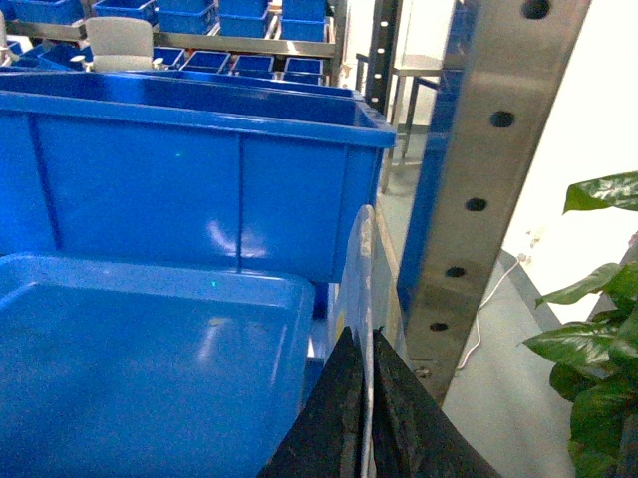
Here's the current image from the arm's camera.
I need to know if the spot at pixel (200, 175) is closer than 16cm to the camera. No
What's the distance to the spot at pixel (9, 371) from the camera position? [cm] Roughly 30.4cm from the viewpoint.
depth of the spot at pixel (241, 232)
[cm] It's 40.3cm away.
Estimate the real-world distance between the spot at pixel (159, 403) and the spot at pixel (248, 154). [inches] Roughly 8.7in.
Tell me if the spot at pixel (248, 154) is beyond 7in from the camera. Yes
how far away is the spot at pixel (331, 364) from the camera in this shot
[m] About 0.082m from the camera.
